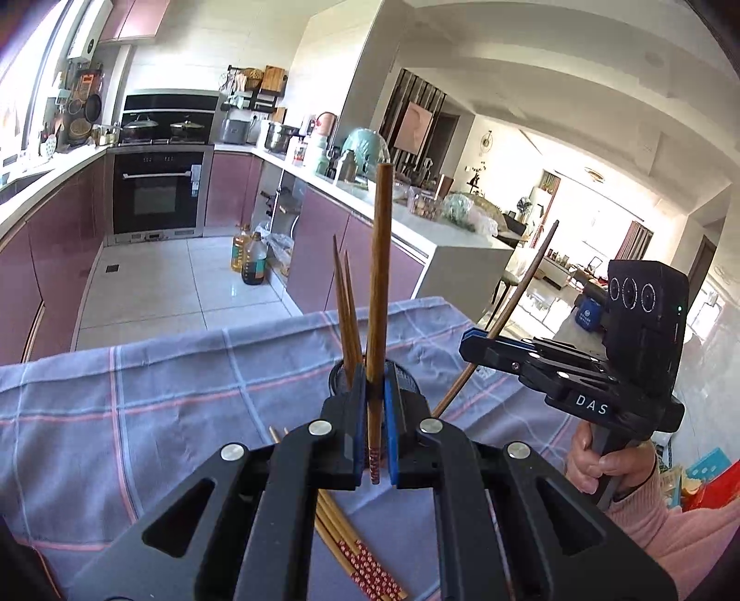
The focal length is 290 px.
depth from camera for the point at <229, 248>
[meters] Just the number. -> 2.076
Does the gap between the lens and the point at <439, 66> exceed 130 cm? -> yes
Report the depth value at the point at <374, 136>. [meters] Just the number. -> 1.552
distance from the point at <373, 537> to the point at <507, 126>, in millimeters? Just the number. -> 5845
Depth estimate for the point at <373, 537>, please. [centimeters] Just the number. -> 19.9
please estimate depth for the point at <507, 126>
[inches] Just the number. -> 164.5
